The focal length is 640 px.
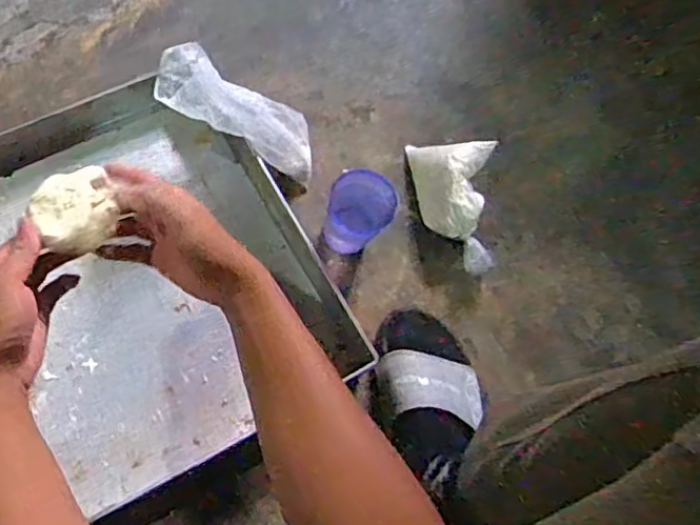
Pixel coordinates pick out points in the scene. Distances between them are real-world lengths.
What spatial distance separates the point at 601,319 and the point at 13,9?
890 millimetres

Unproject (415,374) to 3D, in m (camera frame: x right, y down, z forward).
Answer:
(0.059, 0.113, 0.715)

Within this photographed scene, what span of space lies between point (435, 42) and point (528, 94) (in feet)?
0.496

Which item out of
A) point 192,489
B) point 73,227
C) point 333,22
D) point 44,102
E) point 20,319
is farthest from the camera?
point 333,22

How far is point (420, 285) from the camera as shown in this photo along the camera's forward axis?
82.3cm

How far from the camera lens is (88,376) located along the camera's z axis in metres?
0.701

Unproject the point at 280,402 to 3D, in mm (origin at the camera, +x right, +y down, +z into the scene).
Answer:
(-54, 98, 470)

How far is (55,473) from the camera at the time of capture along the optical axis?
42.7 centimetres

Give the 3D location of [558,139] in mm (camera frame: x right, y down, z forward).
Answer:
(274, -175, 956)

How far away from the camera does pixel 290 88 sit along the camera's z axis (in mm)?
870

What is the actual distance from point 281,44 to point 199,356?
446 mm

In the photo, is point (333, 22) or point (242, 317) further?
point (333, 22)

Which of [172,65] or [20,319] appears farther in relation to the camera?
[172,65]

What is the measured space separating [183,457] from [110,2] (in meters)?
0.641

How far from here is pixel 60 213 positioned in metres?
0.489

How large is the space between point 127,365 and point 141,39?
0.463 meters

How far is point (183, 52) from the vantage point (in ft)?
2.318

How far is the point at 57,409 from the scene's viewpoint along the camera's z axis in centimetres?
68.4

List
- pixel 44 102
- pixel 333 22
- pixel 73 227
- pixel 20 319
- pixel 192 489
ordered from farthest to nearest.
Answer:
1. pixel 333 22
2. pixel 44 102
3. pixel 192 489
4. pixel 73 227
5. pixel 20 319

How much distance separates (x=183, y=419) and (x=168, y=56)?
0.416m

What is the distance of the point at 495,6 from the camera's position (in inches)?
38.30

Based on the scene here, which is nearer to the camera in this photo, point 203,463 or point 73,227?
point 73,227

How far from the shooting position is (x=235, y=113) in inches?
29.35
